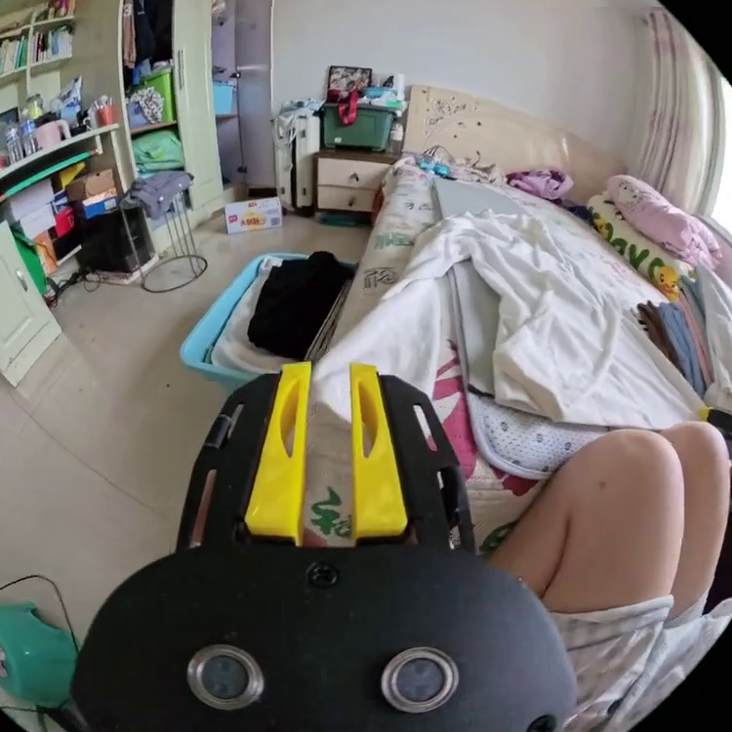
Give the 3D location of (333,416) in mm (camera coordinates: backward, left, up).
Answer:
(-245, 29, -45)

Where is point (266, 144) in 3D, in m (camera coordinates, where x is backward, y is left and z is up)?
(-1.880, 0.835, 2.004)

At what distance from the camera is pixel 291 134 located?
142.3 centimetres

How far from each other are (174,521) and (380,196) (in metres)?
1.878

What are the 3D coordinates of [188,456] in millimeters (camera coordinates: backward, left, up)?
(-683, 521, -275)

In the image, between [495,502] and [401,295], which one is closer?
[495,502]

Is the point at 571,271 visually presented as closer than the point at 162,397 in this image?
Yes

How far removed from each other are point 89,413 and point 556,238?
1.913 meters

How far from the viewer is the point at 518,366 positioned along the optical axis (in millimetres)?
285

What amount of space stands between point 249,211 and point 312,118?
0.808m

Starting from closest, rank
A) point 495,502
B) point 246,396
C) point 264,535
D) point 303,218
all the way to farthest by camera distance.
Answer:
point 264,535 < point 246,396 < point 495,502 < point 303,218

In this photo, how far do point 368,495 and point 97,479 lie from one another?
40.64 inches

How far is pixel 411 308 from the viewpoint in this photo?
1.208 feet

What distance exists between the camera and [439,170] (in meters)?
1.429

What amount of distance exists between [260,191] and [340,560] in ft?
9.905

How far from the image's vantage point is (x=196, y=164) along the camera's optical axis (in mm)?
1453

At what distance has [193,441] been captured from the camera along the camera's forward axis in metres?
0.718

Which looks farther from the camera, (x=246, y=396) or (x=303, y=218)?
(x=303, y=218)

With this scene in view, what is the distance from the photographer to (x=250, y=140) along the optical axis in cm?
185.4

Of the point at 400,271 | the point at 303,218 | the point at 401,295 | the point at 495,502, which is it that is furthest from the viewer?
the point at 303,218

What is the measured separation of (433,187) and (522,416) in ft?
3.932

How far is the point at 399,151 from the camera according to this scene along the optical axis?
1711 mm

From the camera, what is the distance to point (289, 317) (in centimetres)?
67.1
